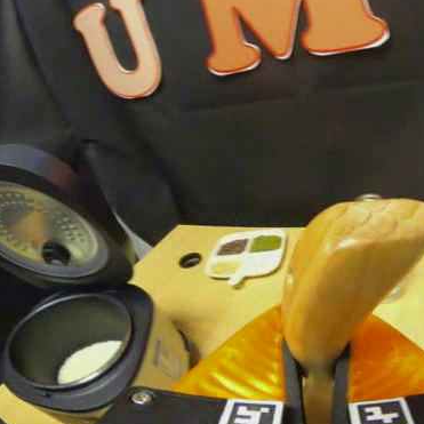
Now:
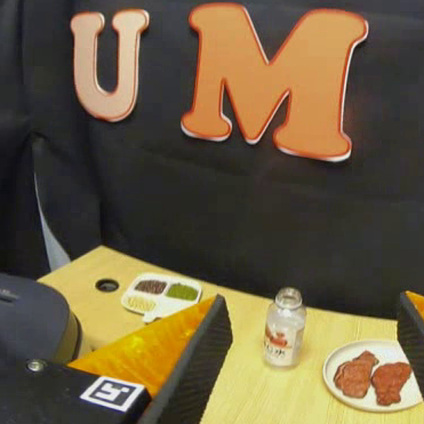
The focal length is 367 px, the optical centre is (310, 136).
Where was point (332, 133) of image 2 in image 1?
[361, 19]
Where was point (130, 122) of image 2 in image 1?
[163, 89]
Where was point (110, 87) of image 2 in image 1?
[132, 64]
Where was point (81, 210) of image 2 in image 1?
[153, 198]
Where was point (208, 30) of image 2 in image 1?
out of view
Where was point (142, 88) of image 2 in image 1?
[160, 51]
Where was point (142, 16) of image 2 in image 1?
out of view
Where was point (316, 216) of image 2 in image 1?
[381, 117]
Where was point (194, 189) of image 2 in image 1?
[249, 129]
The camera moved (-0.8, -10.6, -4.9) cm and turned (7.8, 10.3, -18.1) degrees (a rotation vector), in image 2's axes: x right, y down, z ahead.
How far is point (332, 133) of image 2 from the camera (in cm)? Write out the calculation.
Match in image 1: (361, 19)
Lens distortion: too large to triangulate
Estimated depth ~ 66.8 cm
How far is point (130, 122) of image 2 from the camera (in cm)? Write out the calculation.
Match in image 1: (163, 89)
Lens distortion: too large to triangulate
Estimated depth ~ 76.8 cm
